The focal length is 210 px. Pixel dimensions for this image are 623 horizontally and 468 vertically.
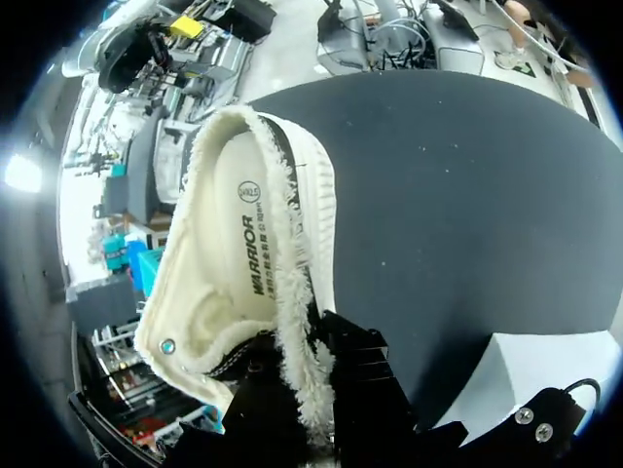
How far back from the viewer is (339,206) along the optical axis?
11.09 inches

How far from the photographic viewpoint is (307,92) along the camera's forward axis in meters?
0.283

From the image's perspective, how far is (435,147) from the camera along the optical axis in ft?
0.681

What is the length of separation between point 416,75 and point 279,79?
1.405 metres

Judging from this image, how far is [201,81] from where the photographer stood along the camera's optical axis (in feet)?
4.466

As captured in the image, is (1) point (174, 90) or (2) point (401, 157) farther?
(1) point (174, 90)

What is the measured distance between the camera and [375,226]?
10.30 inches

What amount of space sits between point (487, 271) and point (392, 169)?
18.2 centimetres

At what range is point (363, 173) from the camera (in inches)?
10.21

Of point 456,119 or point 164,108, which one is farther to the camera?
point 164,108

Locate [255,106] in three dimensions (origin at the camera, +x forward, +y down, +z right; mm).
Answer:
(341, -269, -125)

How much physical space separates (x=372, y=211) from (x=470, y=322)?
20.9 cm

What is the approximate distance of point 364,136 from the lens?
250mm

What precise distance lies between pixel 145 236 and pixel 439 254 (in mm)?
1388

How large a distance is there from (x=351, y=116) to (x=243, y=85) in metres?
1.734

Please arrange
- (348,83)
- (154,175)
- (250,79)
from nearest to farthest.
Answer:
(348,83)
(154,175)
(250,79)

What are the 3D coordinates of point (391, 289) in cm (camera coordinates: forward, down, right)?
(26.0, 6.7, 10.1)

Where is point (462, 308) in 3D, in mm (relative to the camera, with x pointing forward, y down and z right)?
(211, 91, 192)

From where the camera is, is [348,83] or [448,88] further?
[348,83]

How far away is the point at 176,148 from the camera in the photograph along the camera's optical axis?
947 millimetres

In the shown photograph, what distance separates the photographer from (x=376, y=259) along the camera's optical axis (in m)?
0.267

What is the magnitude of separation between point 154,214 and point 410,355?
4.247ft

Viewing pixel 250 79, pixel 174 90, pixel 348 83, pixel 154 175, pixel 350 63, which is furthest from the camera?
pixel 174 90
